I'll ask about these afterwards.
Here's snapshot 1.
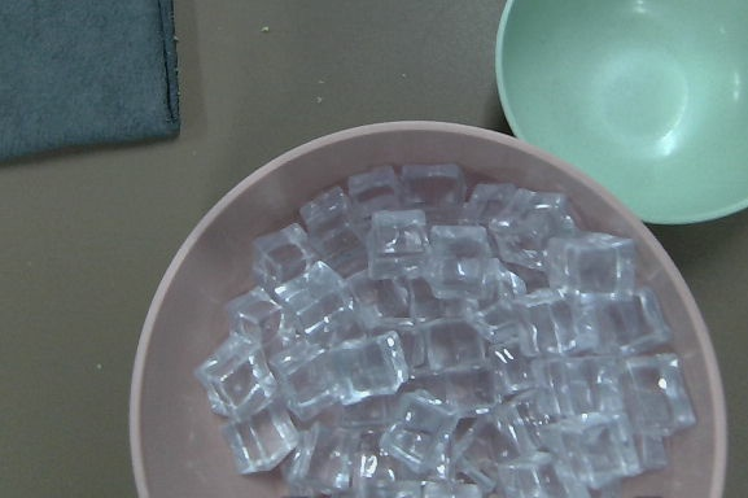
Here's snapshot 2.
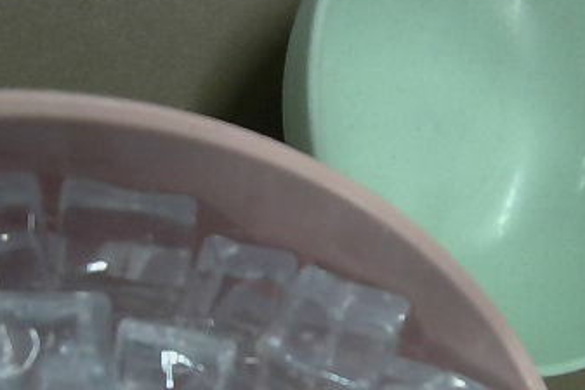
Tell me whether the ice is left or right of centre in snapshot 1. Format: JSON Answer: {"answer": "left"}
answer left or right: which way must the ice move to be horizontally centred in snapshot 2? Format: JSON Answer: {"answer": "right"}
